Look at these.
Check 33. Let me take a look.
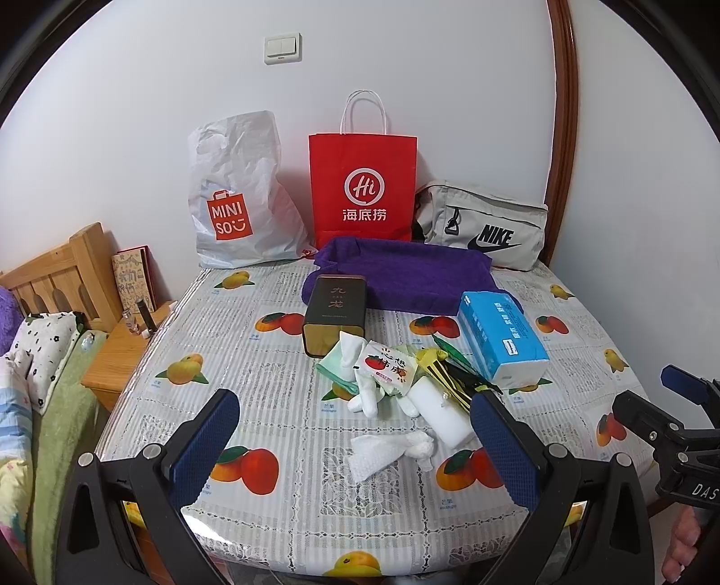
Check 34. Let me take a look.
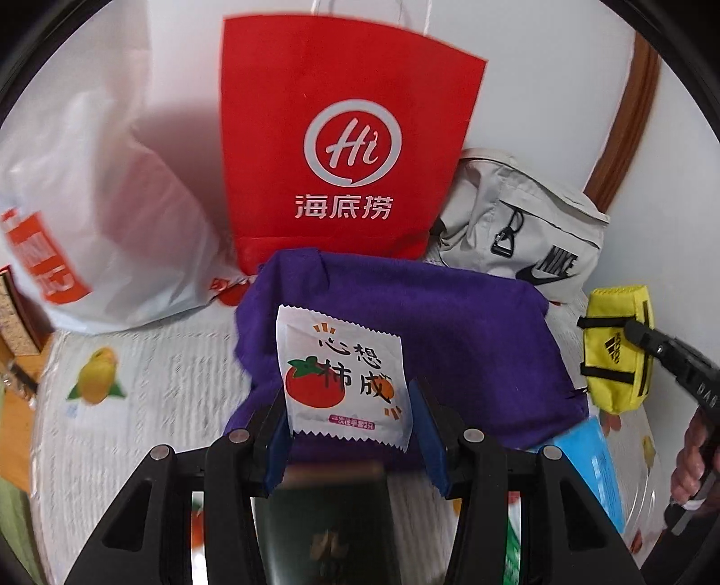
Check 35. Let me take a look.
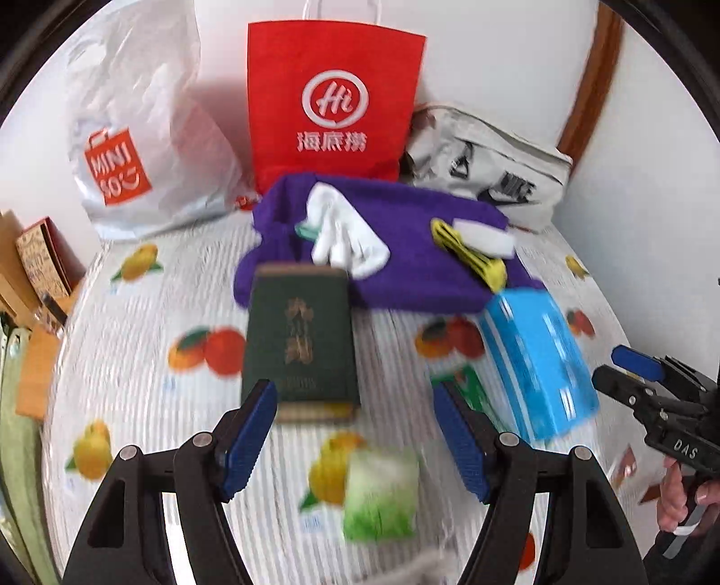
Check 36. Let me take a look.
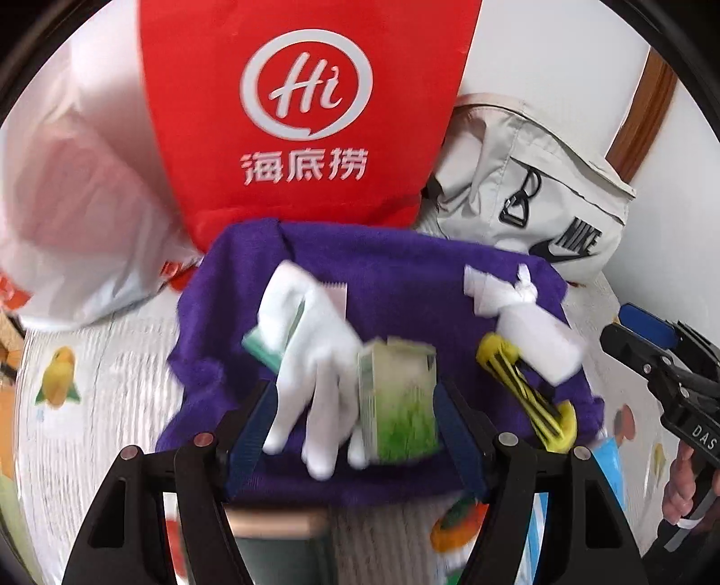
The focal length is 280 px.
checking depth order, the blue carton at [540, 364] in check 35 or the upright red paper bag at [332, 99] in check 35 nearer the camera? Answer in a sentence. Pretty sure it's the blue carton.
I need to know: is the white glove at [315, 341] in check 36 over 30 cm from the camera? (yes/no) No.
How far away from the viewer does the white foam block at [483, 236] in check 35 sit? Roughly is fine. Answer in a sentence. It's about 31 cm away.
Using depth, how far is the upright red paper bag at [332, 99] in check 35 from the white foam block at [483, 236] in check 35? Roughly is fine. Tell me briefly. Around 26 cm, point to point.
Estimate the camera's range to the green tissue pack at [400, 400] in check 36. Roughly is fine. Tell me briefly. Somewhere near 16 cm.
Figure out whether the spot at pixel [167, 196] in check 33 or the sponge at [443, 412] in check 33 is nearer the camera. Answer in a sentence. It looks like the sponge at [443, 412] in check 33 is nearer.
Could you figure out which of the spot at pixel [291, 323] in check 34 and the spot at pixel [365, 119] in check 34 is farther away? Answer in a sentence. The spot at pixel [365, 119] in check 34 sits farther back.
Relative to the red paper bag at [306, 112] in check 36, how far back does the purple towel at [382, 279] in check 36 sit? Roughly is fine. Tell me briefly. By about 10 cm.
